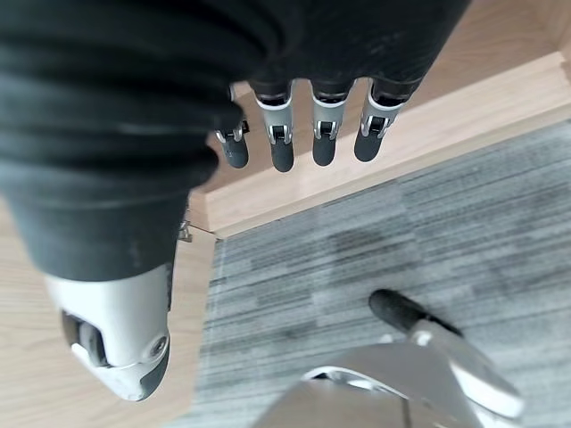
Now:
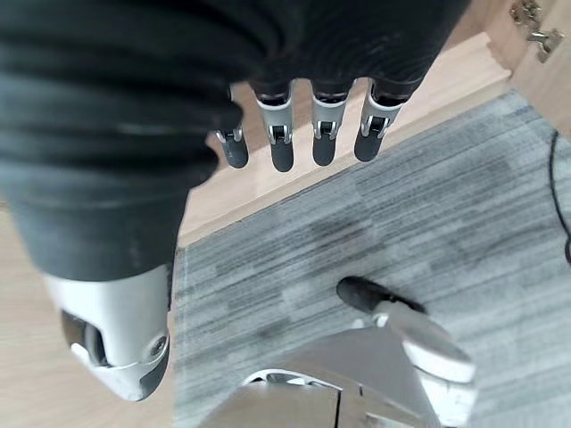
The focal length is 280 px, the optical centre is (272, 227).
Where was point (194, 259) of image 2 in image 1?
[231, 252]
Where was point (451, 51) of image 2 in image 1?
[520, 68]
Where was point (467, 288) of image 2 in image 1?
[512, 318]
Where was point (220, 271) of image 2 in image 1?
[255, 265]
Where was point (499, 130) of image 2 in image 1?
[565, 155]
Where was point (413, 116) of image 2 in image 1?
[471, 132]
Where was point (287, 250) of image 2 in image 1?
[322, 254]
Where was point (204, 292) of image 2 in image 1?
[237, 284]
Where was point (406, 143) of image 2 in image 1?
[461, 159]
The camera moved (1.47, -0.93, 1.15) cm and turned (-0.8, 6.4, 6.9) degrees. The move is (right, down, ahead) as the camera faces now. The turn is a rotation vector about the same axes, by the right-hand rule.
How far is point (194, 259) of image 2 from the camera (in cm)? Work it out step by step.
In image 1: (231, 252)
Lens distortion: small
Without the rotation = (231, 252) rotated by (0.8, -6.4, -6.9) degrees = (202, 255)
Disparity in x = 202 - 194 = 8 px, too small to triangulate
Depth by eye ≈ 73.6 cm
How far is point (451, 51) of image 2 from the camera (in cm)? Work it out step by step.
In image 1: (520, 68)
Lens distortion: small
Without the rotation = (520, 68) rotated by (0.8, -6.4, -6.9) degrees = (452, 51)
Disparity in x = 452 - 451 = 1 px, too small to triangulate
Depth by eye ≈ 54.6 cm
